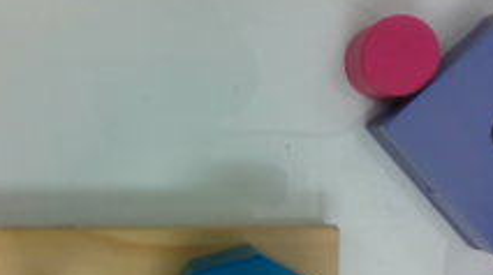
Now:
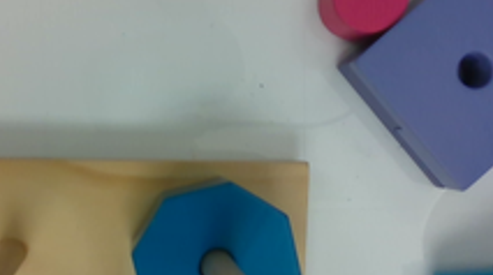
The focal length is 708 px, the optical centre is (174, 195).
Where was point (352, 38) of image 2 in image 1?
[382, 98]
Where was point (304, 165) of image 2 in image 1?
[334, 229]
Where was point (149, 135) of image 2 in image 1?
[174, 199]
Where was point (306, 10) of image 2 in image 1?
[333, 70]
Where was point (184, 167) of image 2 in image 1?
[210, 234]
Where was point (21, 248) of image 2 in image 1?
out of view
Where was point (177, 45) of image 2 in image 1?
[201, 108]
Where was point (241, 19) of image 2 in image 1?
[267, 81]
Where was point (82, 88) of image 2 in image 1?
[105, 154]
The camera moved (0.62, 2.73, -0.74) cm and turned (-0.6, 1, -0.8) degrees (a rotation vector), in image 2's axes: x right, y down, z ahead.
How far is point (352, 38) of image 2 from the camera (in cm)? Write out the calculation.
Match in image 1: (382, 98)
Lens distortion: small
Corrected for the turn = (382, 98) rotated by (0.6, -1, 0.8) degrees = (370, 94)
Parallax in y = 94 - 38 = 56 px
Pixels from centre = 94 - 195 = -101 px
Depth = (focal length · move down - pixels from centre · move ahead) / parallax = (708 · 2.73 - (-101) · (-0.74)) / 56 = (1932.84 - 74.74) / 56 = 1858.1 / 56 = 33.2 cm
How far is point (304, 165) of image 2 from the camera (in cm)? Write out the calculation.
Match in image 1: (334, 229)
Lens distortion: small
Corrected for the turn = (334, 229) rotated by (0.6, -1, 0.8) degrees = (321, 224)
Parallax in y = 224 - 165 = 59 px
Pixels from centre = 224 - 195 = 29 px
Depth = (focal length · move down - pixels from centre · move ahead) / parallax = (708 · 2.73 - 29 · (-0.74)) / 59 = (1932.84 - (-21.46)) / 59 = 1954.3 / 59 = 33.1 cm
